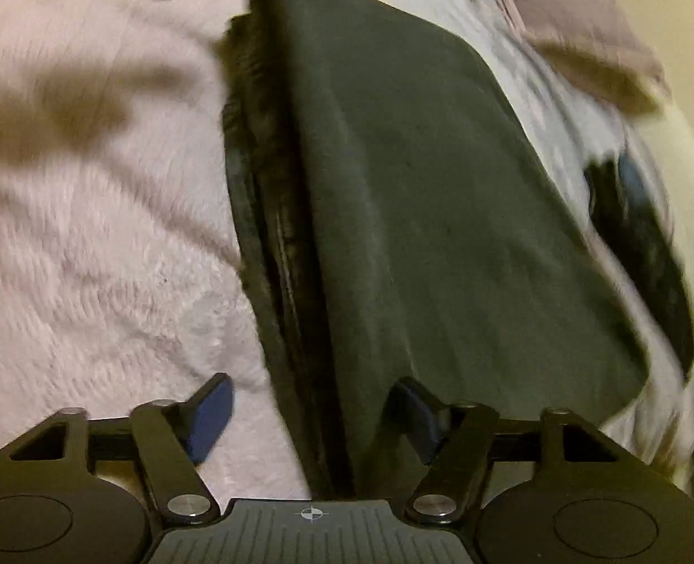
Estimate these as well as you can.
- 3D distance between point 615,236 and point 259,525: 0.538m
- farther from camera (point 35,501 vs point 615,236): point 615,236
- camera range to point 259,525: 0.051m
- point 415,535 depth: 0.051m
- depth of point 445,493: 0.061m
